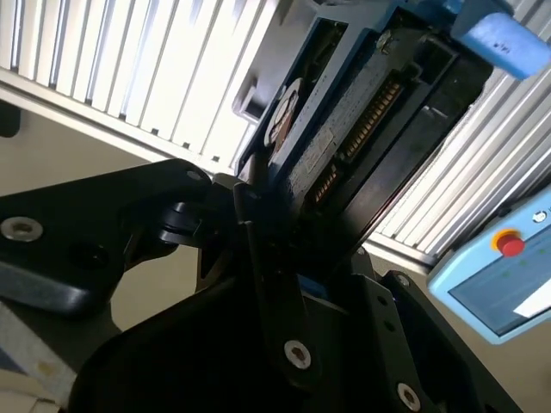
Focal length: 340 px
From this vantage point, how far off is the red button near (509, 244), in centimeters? 44.2 cm from the camera.
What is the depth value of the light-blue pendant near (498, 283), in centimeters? About 50.1 cm from the camera.
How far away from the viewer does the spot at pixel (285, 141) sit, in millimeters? About 145 mm from the camera.
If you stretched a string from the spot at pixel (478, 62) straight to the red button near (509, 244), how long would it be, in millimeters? I'd say 449 mm.
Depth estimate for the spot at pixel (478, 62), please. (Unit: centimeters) About 8.4 cm.
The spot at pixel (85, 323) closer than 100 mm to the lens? Yes
